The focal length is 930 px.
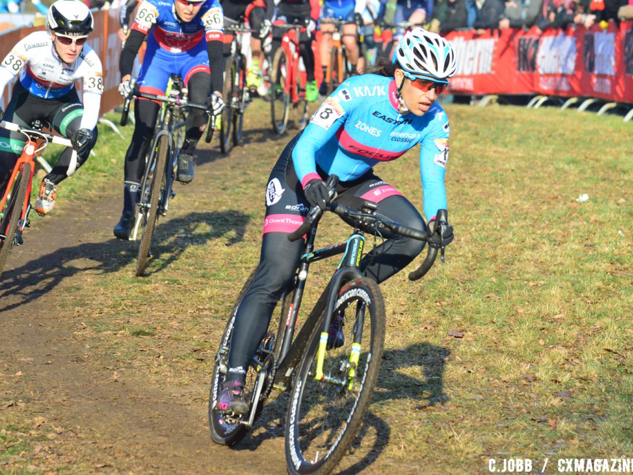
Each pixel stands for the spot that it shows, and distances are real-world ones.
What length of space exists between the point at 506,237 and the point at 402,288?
7.75ft

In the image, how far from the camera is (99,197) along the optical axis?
502 inches

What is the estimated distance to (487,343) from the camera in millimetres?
7686

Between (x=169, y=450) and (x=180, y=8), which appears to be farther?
(x=180, y=8)

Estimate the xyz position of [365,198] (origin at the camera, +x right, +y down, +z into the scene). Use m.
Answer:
(0.30, -0.24, 5.72)

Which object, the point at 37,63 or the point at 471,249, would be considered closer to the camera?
the point at 37,63

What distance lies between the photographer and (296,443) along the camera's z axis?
16.2ft

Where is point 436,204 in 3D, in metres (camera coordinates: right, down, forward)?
(0.70, -0.19, 5.42)

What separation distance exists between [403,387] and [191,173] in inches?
158

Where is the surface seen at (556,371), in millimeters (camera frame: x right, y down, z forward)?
(1816, 1011, 7038)

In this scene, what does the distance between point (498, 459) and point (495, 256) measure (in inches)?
199

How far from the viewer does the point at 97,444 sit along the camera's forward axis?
5.49 m

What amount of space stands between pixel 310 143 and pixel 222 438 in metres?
1.80

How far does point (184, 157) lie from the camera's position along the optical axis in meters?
9.72

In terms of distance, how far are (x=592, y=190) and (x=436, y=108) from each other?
8.18 m

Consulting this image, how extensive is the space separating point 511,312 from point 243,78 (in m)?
8.29

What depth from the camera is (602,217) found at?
11.8 m

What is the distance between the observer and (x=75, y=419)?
5.85 m

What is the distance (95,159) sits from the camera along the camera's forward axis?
14.6 m

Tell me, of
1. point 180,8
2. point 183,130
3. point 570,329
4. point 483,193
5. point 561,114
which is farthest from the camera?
point 561,114

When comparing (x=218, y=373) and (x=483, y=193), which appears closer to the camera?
(x=218, y=373)

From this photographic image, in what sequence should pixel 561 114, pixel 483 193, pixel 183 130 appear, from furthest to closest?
pixel 561 114 → pixel 183 130 → pixel 483 193

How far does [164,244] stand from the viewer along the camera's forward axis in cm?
1055
